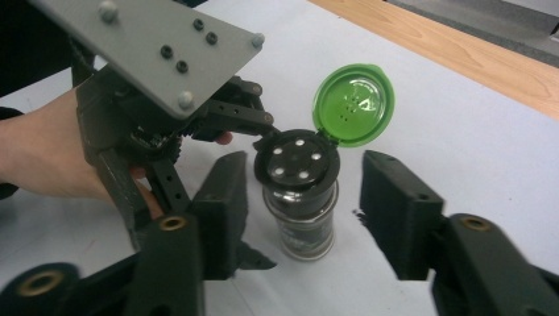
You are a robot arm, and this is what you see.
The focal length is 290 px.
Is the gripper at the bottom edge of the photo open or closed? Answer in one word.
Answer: Open
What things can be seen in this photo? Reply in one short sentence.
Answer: There is a small clear jar with a black top, a green lid, a white table, a person's hand and black gripper parts with a grey plate.
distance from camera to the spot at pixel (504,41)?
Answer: Estimated at 44.1 inches.
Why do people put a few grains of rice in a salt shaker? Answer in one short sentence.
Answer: The rice is meant to absorb moisture so the salt doesn't clump.
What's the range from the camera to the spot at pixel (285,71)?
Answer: Roughly 13.1 inches.
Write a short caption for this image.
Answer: Grippers around a small shaker jar
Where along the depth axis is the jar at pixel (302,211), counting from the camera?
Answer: It's 5.5 inches away.
